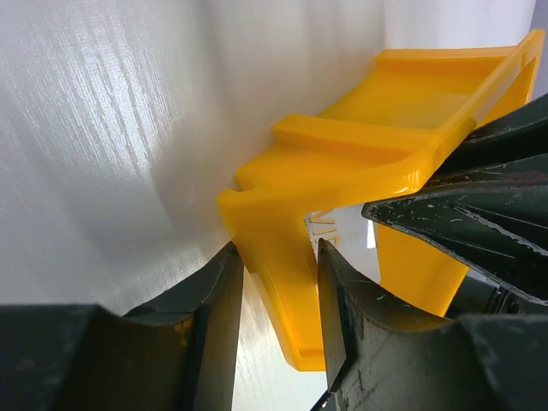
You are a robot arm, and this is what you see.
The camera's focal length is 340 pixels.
(1) Work out how much farther the spot at pixel <396, 15> lies from the camera than the spot at pixel <485, 173> does. A rough figure will do.
Solution: About 9 cm further away.
(2) Of the spot at pixel <205, 293> and the spot at pixel <456, 128>, which sits deeper in the scene?
Solution: The spot at pixel <456, 128> lies farther out.
(3) Next, the distance between the spot at pixel <175, 149> and the spot at pixel <485, 173>. A rough figure will do.
Solution: The distance is about 11 cm.
(4) From this vantage point, how far off is the spot at pixel <264, 199>? A rough figure will do.
Solution: 11 cm from the camera.
(5) If I'm looking through this camera, how far away is the spot at pixel <175, 149>? A rough figure will do.
Solution: Its depth is about 13 cm.
